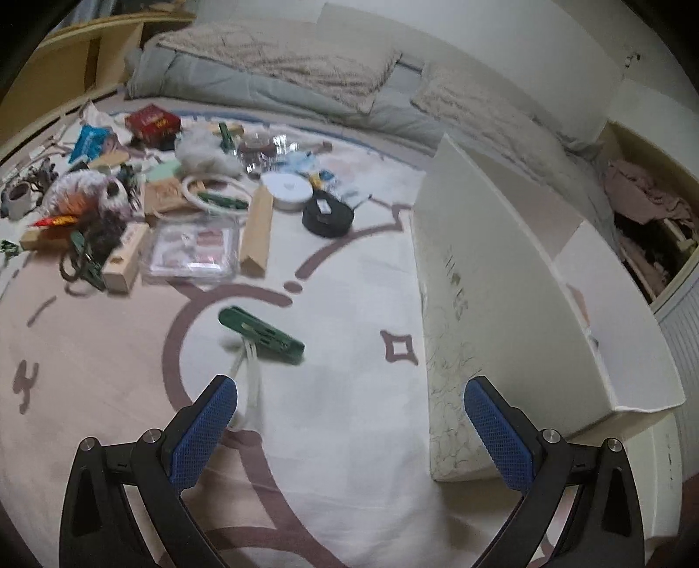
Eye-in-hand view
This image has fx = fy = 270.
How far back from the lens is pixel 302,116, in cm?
roughly 51.8 centimeters
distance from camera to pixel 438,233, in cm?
roughly 20.9 centimeters
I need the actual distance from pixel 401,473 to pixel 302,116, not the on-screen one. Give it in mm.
roughly 672 millimeters
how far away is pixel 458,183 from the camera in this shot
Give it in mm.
roughly 181 millimeters
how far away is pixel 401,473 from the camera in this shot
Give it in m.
roughly 0.120 meters
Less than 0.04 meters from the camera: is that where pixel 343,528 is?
nope
